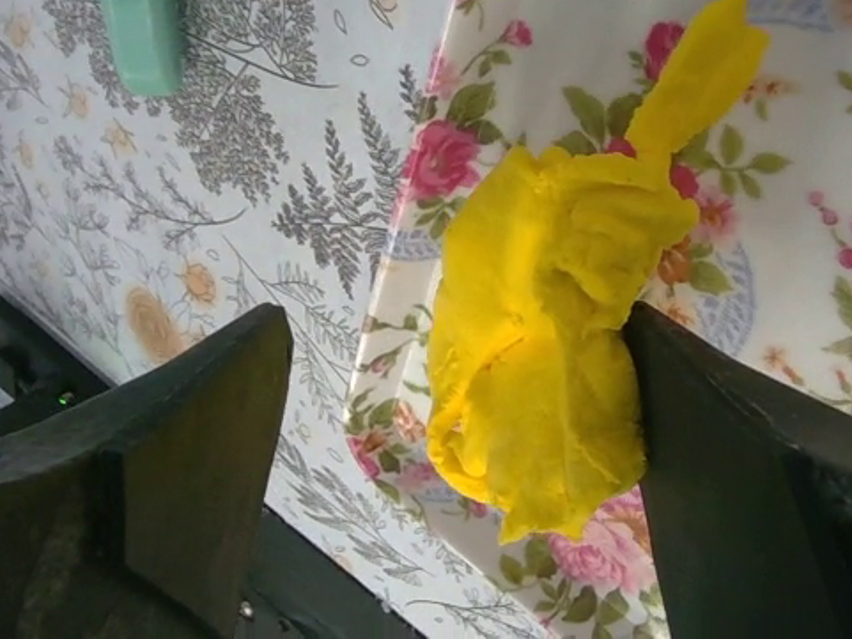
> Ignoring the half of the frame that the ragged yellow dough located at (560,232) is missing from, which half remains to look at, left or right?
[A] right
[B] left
[A]
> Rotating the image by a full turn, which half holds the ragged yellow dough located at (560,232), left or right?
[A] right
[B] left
[A]
